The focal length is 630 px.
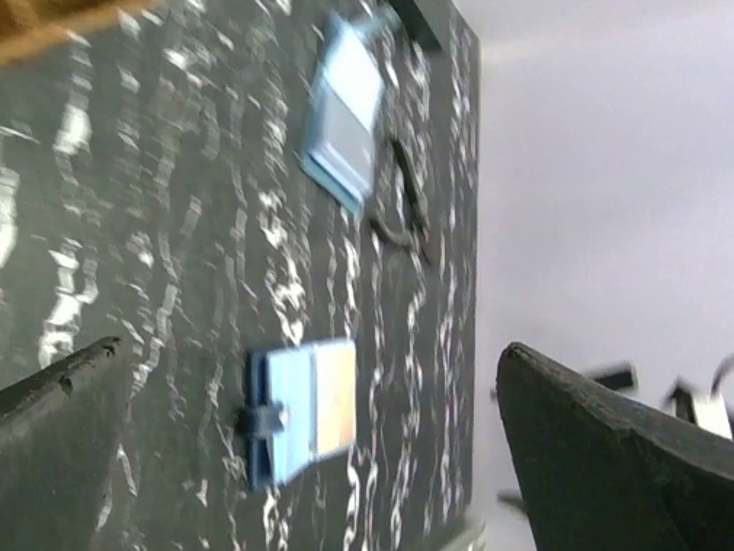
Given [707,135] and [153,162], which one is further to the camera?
[707,135]

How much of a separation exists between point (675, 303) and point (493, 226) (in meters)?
0.27

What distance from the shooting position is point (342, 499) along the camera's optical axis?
1.922 ft

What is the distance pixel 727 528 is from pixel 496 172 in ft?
3.17

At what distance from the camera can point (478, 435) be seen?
37.55 inches

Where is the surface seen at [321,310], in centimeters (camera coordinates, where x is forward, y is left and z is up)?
(55.5, 4.1, -3.1)

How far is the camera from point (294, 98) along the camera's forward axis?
51.8cm

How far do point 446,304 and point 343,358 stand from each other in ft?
1.03

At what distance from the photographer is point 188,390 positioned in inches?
15.81

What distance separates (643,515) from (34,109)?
1.047 ft

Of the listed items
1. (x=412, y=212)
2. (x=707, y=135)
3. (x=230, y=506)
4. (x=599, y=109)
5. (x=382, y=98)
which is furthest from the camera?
(x=599, y=109)

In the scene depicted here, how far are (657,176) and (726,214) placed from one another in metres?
0.10

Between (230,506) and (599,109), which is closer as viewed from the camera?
(230,506)

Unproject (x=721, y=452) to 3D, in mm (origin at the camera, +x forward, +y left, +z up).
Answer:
(84, -46, -23)

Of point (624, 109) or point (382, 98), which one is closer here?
point (382, 98)

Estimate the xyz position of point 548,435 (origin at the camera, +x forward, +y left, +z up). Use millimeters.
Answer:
(118, -33, -29)

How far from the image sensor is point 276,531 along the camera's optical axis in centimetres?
49.0

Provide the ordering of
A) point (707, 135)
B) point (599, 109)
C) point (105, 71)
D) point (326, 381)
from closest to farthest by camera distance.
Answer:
point (105, 71) → point (326, 381) → point (707, 135) → point (599, 109)

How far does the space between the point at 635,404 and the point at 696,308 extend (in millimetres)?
852

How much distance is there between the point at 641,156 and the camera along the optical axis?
90.8 cm

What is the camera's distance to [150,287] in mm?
372

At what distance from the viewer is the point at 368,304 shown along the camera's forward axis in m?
0.64

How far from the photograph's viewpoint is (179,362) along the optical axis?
394 mm
